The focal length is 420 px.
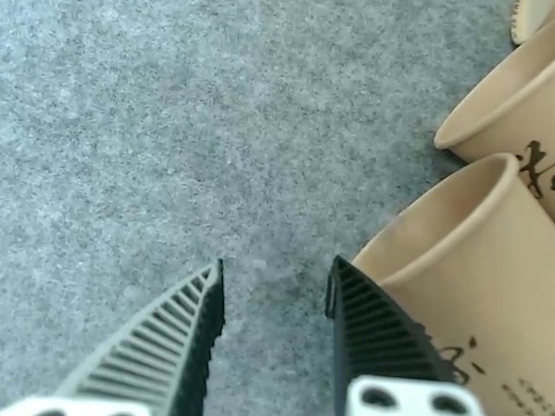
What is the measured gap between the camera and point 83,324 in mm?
159

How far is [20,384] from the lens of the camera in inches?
6.04

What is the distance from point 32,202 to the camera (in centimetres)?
16.6

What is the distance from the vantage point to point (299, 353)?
0.532ft

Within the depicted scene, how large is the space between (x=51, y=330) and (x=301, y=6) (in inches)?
6.76

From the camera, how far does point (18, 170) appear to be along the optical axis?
168 millimetres

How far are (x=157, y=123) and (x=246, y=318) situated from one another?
8.9cm

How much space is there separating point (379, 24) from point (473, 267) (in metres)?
0.129

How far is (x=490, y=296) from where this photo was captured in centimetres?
10.9

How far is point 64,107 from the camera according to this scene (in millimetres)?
175

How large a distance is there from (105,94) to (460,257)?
151 millimetres

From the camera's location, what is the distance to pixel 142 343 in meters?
0.091

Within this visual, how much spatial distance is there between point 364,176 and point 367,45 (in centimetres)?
6.1

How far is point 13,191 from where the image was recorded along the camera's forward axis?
167 mm

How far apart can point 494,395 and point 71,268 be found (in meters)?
0.149

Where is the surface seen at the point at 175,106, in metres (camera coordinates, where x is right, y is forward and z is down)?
(-0.044, 0.178, -0.044)

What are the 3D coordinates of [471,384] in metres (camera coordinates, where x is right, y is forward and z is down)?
(0.052, 0.114, 0.047)

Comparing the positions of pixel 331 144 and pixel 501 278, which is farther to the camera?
pixel 331 144

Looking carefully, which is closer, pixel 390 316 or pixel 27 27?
pixel 390 316

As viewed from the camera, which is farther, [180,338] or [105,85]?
[105,85]

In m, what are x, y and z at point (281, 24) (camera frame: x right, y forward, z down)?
(0.002, 0.189, -0.083)
